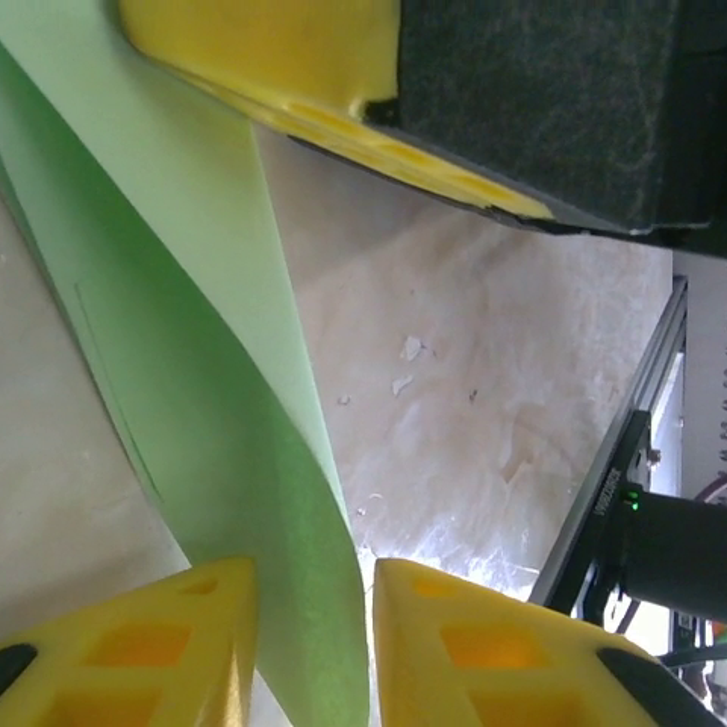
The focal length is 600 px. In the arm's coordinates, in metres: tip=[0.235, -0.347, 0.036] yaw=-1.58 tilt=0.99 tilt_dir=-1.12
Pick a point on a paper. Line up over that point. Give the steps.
Paper: pixel (224, 450)
Spot straight below the gripper: (316, 586)
Offset right in the image ≈ -0.008 m
Offset up in the image ≈ 0.021 m
Image right, in the arm's axes = (cos(yaw), sin(yaw)) = (cos(-1.58), sin(-1.58)) = (-0.009, -1.000)
Image up, in the arm's axes = (-sin(yaw), cos(yaw)) = (1.000, -0.009)
Move = offset right × image right + offset up × image up = -0.008 × (-0.009, -1.000) + 0.021 × (1.000, -0.009) = (0.021, 0.008) m
Target = tip + move = (0.235, -0.347) + (0.021, 0.008) = (0.256, -0.339) m
Distance to move = √(0.021² + 0.008²) = 0.022 m
Lined up before the move (within 0.02 m)? 0.022 ≥ 0.02, so no
